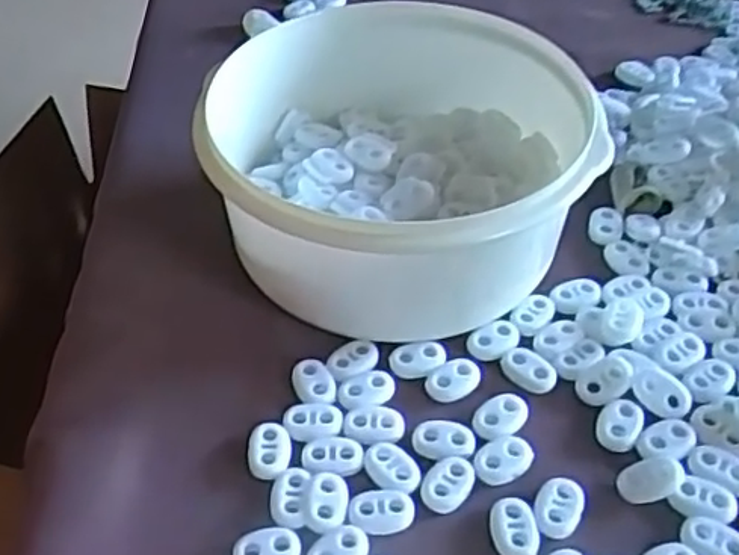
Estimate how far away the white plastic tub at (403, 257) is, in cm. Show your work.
Edges: (195, 154), (613, 154)
True span ≈ 18.1 cm
Span in pixels = 613 − 195 = 418 px
Focal length ≈ 880 px
Distance from the camera = focal length × true span / span in pixels = 880 × 18.1 / 418 = 38.1 cm
